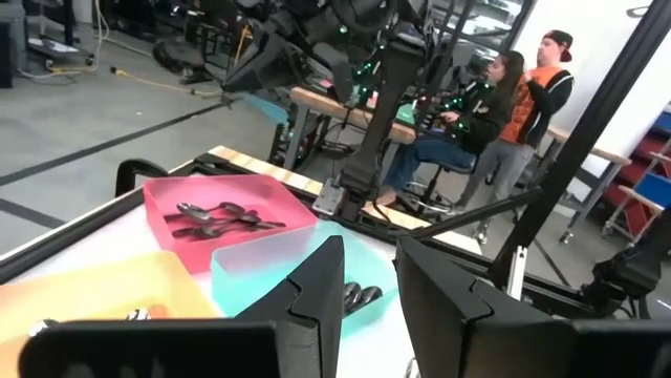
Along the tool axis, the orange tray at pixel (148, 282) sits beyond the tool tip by twenty-seven centimetres.
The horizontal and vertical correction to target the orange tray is twenty-five centimetres left and twenty centimetres down.
